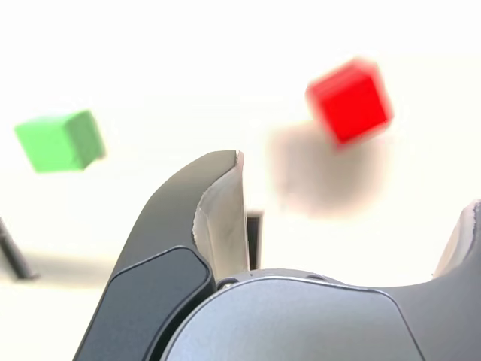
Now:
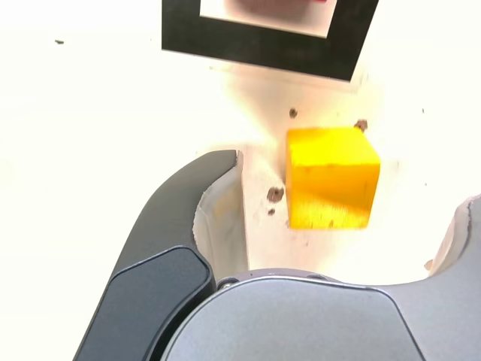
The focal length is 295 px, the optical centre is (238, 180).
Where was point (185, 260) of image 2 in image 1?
on the gripper
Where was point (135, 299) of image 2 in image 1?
on the gripper
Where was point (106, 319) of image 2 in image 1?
on the gripper
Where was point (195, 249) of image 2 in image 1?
on the gripper
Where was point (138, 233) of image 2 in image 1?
on the gripper
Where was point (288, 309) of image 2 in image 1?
on the gripper
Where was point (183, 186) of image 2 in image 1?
on the gripper
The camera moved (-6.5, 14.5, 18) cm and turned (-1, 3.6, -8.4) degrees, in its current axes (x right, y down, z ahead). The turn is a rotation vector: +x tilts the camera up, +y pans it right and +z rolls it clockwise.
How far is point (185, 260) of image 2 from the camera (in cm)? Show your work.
In image 1: it moves with the camera, so can't triangulate
Estimated depth ~ 7.1 cm
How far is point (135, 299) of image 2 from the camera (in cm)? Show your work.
In image 1: it moves with the camera, so can't triangulate
Estimated depth ~ 6.4 cm
